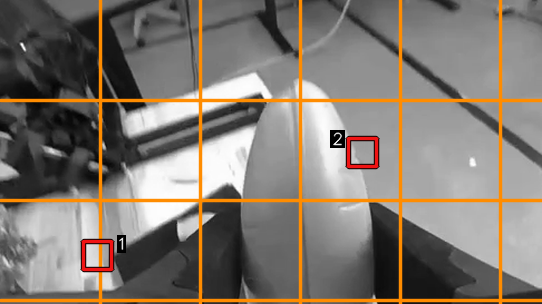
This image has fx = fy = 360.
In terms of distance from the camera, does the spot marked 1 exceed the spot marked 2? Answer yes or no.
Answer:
No.
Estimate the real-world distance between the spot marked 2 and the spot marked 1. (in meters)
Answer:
1.48
